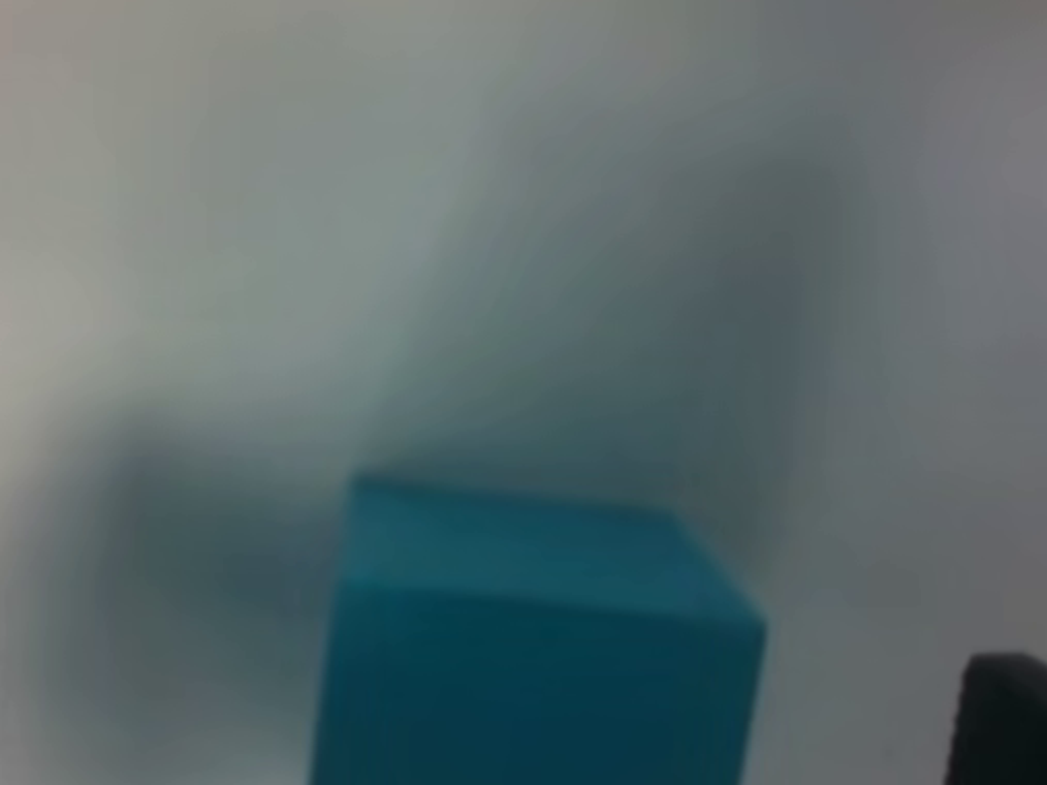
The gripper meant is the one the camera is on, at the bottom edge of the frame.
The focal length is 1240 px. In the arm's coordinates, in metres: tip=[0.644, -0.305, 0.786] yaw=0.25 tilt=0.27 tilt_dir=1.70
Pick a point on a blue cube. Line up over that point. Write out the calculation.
Blue cube: at (523, 711)
Going straight down, the gripper lands at: (452, 750)
Gap right in the picture ≈ 0.005 m
Gap up in the picture ≈ 0.009 m
Picture right, in the arm's axes = (cos(yaw), sin(yaw)) = (cos(0.25), sin(0.25)) = (0.969, 0.247)
Picture up, in the arm's axes = (-sin(yaw), cos(yaw)) = (-0.247, 0.969)
Move = gap right × picture right + gap up × picture up = 0.005 × (0.969, 0.247) + 0.009 × (-0.247, 0.969) = (0.003, 0.010) m
Goal = tip + move = (0.644, -0.305) + (0.003, 0.010) = (0.647, -0.295) m
Distance to move = √(0.003² + 0.010²) = 0.010 m
Already lined up (within 0.02 m)? 0.010 < 0.02, so yes
